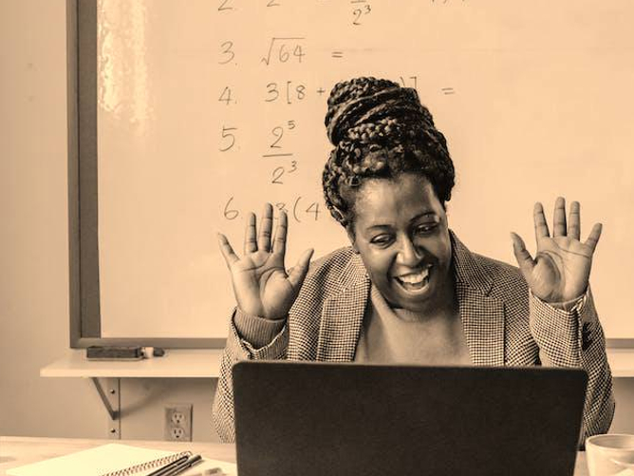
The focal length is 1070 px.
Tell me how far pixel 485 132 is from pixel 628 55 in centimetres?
39

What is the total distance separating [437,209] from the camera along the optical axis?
5.78 ft

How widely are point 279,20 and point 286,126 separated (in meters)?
0.26

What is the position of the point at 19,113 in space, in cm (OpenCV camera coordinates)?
(-73, -31, 267)

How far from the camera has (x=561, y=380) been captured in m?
0.98

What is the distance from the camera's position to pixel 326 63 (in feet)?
8.51

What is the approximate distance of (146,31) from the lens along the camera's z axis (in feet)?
8.62

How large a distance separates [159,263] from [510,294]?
109cm

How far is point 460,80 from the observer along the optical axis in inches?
101

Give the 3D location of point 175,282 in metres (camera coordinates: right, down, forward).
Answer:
(-0.35, 0.11, 2.64)

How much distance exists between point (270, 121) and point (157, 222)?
1.23 ft

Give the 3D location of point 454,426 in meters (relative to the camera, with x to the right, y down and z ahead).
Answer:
(0.13, 0.18, 0.99)

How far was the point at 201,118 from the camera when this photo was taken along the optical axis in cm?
262

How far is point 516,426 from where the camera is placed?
99 cm

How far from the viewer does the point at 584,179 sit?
256 cm

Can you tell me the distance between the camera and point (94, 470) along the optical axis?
1.34m

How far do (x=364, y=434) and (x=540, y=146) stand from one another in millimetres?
1688

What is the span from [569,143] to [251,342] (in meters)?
1.23
